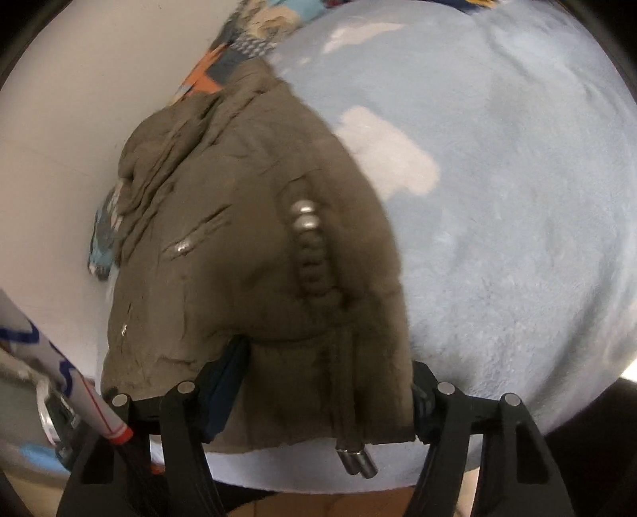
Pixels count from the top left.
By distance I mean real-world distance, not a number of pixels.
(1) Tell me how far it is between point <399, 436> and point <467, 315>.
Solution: 5.7 centimetres
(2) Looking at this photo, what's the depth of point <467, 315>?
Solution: 8.8 centimetres
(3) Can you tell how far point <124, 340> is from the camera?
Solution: 27.3 centimetres
